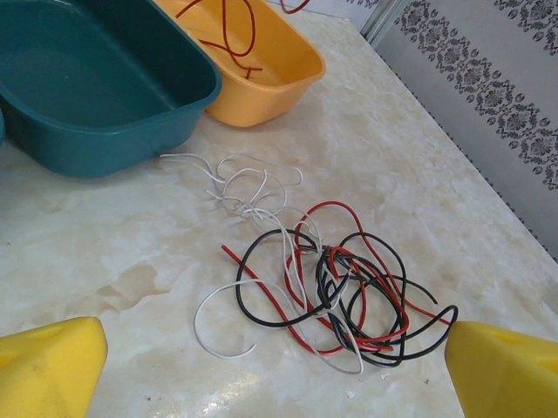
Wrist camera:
Straight-line range from the fingertips to the orange bin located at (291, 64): 40.3 centimetres.
In gripper coordinates, the offset from the fingertips to the teal tray located at (107, 86) is 15.7 centimetres left, 3.8 centimetres up and 26.5 centimetres forward.
